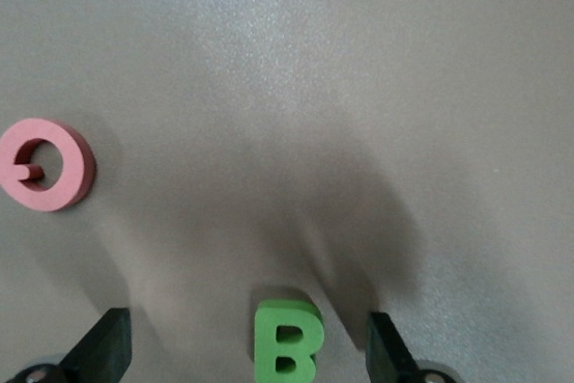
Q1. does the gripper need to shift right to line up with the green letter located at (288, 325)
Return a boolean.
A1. True

